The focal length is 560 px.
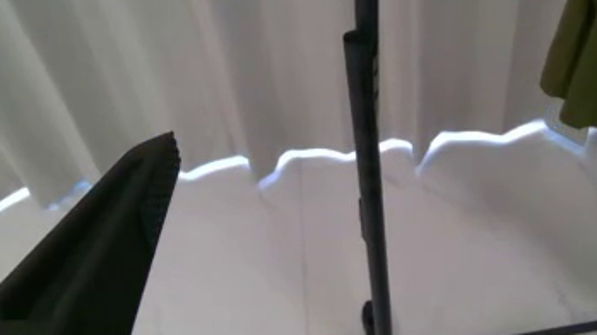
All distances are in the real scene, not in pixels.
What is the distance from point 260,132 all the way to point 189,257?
0.348 metres

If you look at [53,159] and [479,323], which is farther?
[53,159]

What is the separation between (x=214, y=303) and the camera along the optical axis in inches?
47.87

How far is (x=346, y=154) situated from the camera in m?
1.478

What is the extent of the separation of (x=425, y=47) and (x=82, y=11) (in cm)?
74.0

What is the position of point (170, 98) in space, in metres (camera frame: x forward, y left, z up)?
(1.354, 0.302, 0.166)

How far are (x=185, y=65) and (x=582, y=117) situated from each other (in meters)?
0.874

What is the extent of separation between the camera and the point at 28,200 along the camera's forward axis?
5.007 ft

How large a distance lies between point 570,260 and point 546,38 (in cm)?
51.9

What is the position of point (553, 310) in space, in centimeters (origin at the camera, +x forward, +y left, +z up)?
(108.0, -51.7, -29.0)

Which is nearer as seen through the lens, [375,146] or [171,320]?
[375,146]

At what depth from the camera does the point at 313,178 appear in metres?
1.457

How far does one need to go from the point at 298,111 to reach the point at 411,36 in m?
0.348

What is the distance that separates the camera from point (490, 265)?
3.879ft

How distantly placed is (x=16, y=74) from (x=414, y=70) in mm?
885

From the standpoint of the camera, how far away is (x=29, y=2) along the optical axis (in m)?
1.144

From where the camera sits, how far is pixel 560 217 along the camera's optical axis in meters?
1.248

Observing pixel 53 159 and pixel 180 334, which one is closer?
pixel 180 334

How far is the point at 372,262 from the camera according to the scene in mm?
635

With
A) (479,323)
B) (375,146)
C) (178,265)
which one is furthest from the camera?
(178,265)

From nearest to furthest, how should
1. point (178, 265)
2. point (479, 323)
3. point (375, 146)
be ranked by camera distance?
point (375, 146) → point (479, 323) → point (178, 265)

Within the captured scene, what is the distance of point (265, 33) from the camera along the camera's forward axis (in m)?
1.252

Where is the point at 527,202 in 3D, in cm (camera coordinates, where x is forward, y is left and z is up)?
(129.7, -55.5, -8.5)
